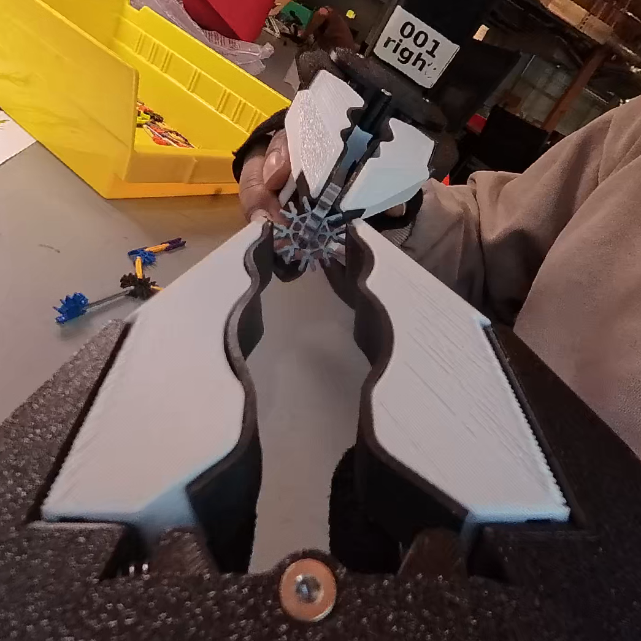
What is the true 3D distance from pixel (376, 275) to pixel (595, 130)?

13.2 inches

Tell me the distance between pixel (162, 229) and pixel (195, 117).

8.7 inches

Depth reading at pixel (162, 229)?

14.7 inches

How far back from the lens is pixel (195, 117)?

20.8 inches

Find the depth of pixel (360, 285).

4.9 inches

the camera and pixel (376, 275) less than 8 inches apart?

Yes

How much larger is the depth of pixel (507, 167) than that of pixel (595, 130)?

114.1 inches

